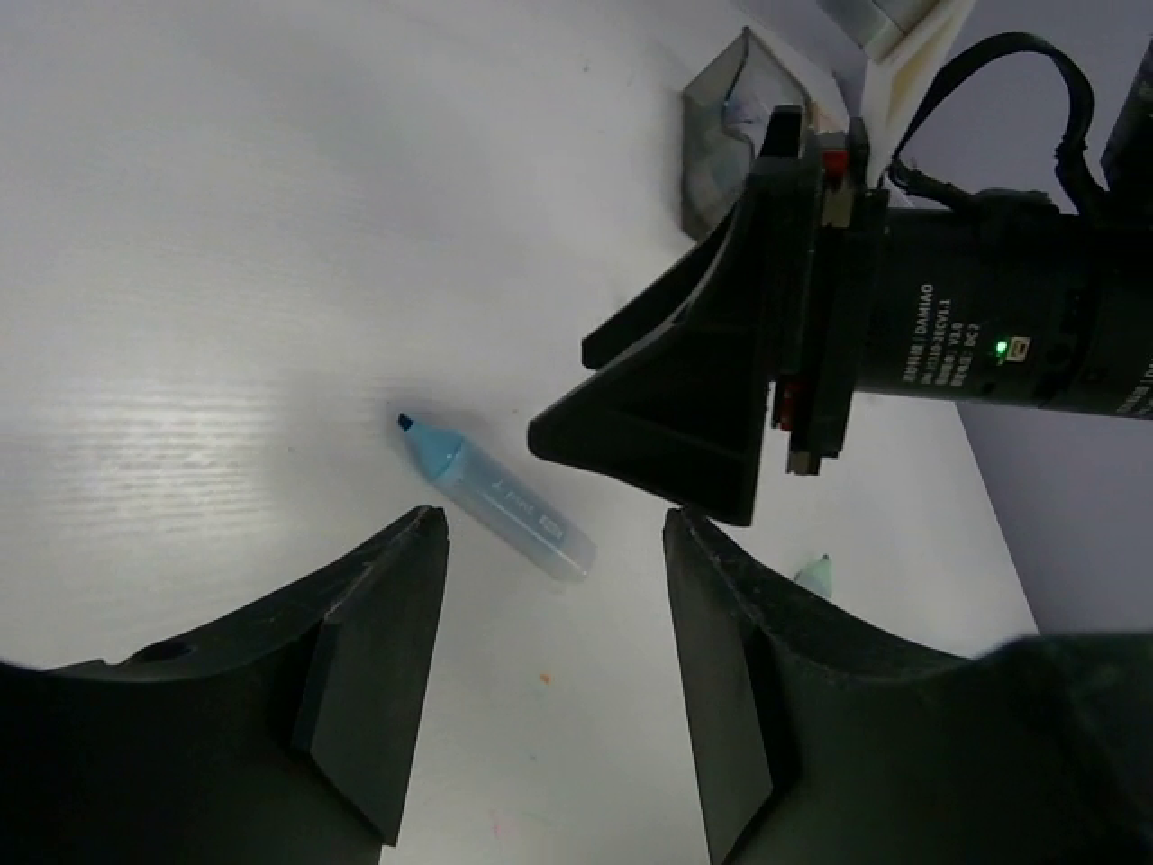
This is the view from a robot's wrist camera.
**Find the true width of the mint marker at <445, 458>.**
2.4 cm.

